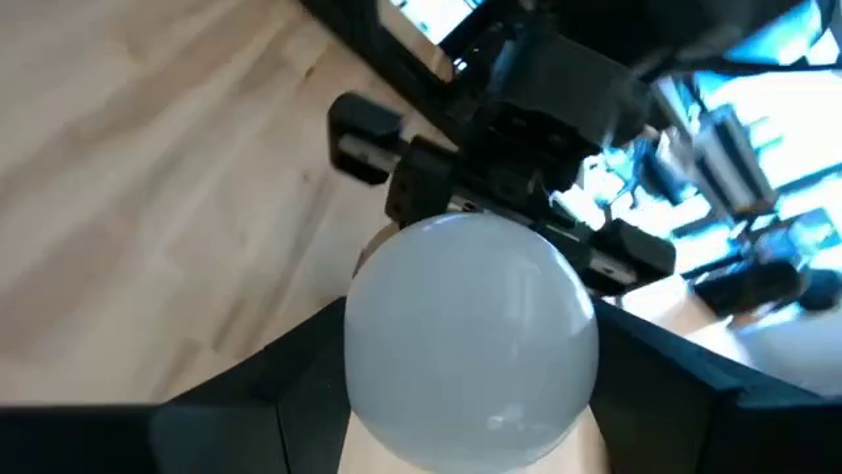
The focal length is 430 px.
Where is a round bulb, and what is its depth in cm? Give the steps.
Position in the image: (471, 342)
Endpoints: (345, 342), (597, 342)
Size in the image = 597 - 345 = 252 px
Physical size ~ 5.1 cm
Depth = focal length * physical size / size in the image = 430 * 5.1 / 252 = 8.7 cm
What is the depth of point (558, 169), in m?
0.200
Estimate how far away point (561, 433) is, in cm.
8.8
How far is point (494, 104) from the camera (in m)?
0.182
